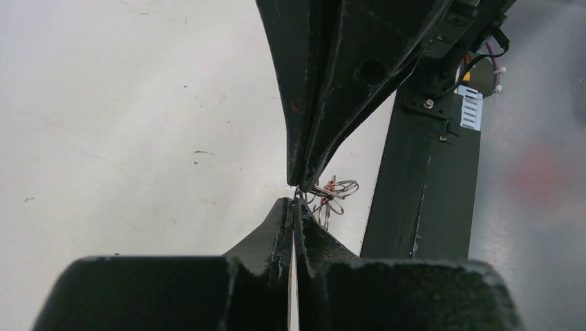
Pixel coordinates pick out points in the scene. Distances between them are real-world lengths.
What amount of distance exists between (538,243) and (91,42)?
0.69m

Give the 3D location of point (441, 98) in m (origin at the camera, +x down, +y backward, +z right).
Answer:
(-0.101, -0.435, 0.211)

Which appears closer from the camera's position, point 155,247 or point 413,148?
point 155,247

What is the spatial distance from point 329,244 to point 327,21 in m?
0.06

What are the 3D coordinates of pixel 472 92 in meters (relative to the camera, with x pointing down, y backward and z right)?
(-0.114, -0.450, 0.265)

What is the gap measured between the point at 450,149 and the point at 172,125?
0.39m

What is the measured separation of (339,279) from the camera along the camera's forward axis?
0.03 m

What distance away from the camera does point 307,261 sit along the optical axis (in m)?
0.07

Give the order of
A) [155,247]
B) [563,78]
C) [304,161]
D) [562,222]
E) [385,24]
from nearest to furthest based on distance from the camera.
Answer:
[385,24]
[304,161]
[155,247]
[562,222]
[563,78]

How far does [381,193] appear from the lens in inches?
15.38

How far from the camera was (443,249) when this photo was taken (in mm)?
369

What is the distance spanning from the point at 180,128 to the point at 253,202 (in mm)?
146

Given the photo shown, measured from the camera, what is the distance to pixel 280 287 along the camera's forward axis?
0.06 m

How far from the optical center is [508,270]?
363 millimetres

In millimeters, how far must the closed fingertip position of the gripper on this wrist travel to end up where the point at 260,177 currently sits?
247

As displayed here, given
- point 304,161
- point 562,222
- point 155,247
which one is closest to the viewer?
point 304,161

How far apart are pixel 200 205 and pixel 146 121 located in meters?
0.14

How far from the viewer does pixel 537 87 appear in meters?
0.46

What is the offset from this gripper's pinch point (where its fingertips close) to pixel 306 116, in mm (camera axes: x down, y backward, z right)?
(-37, 40, 5)

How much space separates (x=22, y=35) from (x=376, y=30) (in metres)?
0.61

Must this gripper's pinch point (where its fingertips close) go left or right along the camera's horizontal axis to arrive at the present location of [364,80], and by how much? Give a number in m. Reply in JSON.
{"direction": "right", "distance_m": 0.021}

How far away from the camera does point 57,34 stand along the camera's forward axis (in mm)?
459

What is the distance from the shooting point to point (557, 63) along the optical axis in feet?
1.56

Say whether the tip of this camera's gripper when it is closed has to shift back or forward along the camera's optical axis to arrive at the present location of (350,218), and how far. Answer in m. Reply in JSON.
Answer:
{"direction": "forward", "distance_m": 0.228}

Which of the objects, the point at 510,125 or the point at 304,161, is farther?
the point at 510,125

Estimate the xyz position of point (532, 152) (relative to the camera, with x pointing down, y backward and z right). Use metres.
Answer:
(-0.022, -0.419, 0.333)

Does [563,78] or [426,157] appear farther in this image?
[563,78]
